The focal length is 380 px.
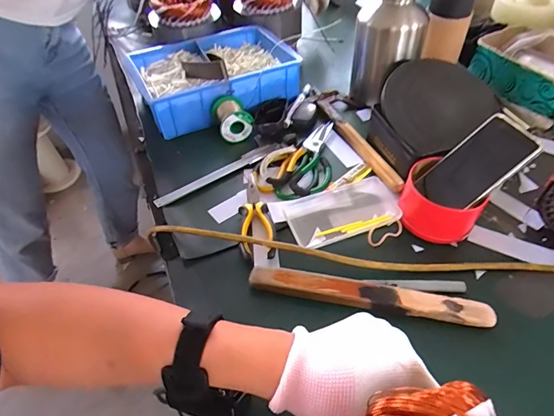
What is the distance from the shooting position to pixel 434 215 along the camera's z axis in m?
0.51

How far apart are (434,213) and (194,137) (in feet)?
1.43

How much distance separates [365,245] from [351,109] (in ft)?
1.21

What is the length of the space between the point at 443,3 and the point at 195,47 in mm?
477

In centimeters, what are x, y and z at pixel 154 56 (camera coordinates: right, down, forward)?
(-24.8, -30.4, 77.0)

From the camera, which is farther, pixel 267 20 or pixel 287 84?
pixel 267 20

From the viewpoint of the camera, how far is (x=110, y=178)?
3.929 ft

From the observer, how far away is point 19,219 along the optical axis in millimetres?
968

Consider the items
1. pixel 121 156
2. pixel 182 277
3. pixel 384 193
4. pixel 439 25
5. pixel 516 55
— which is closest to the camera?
pixel 182 277

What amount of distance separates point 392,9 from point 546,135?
359 millimetres

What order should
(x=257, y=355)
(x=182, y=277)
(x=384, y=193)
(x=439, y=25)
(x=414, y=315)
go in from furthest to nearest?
(x=439, y=25), (x=384, y=193), (x=182, y=277), (x=414, y=315), (x=257, y=355)

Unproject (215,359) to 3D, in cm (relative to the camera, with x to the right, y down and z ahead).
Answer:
(-4.4, 11.0, 27.7)

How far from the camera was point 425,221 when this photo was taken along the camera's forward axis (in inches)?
20.22

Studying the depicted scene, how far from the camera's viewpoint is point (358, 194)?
57.3 centimetres

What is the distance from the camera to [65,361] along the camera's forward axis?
294mm

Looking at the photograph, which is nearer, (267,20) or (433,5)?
(433,5)

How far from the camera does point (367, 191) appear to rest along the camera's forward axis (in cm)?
57.6

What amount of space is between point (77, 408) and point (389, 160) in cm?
109.0

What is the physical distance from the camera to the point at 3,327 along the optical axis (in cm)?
28.9

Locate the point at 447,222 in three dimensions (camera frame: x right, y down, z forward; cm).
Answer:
(22.5, 1.9, 50.1)

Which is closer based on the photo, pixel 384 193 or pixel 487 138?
pixel 487 138

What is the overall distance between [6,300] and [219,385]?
6.92 inches

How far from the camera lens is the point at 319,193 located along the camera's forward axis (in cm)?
56.4
